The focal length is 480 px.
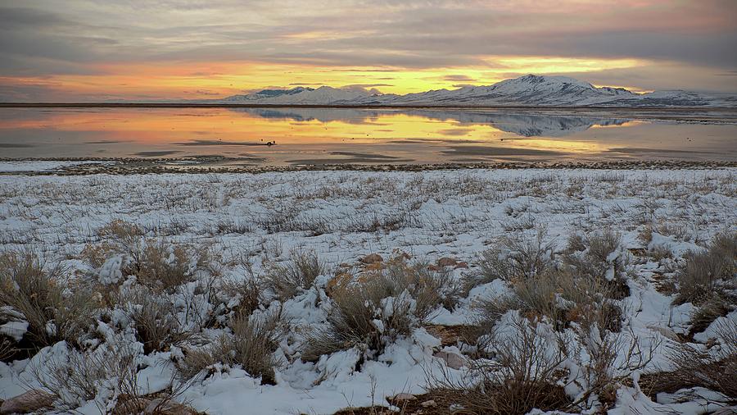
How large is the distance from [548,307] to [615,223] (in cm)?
594

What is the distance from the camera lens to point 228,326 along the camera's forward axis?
14.9ft

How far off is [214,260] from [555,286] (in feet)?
14.2

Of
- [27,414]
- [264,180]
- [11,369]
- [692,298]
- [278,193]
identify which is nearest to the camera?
[27,414]

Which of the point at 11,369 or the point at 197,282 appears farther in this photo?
the point at 197,282

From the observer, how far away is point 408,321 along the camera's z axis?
408cm

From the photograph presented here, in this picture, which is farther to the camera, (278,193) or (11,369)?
(278,193)

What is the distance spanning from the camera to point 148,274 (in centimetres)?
554

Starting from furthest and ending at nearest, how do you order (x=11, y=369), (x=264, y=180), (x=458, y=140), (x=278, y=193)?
(x=458, y=140)
(x=264, y=180)
(x=278, y=193)
(x=11, y=369)

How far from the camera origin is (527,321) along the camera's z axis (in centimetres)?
379

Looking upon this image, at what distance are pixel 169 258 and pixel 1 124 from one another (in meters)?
54.6

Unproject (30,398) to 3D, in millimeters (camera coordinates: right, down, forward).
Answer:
(-2208, 1244, 3168)

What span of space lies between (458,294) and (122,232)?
175 inches

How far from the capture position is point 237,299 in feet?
15.4

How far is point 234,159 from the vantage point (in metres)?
24.3

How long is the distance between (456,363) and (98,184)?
15207mm

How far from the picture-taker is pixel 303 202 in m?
11.8

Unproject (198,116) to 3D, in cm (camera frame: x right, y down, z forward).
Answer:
(-2529, -1347, 7212)

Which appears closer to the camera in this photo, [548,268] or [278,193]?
[548,268]

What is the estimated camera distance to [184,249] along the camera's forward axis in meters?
6.24

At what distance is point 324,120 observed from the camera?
61.8m

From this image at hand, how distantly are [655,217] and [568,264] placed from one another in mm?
5263

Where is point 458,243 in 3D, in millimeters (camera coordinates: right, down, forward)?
(1515, 602, 8188)
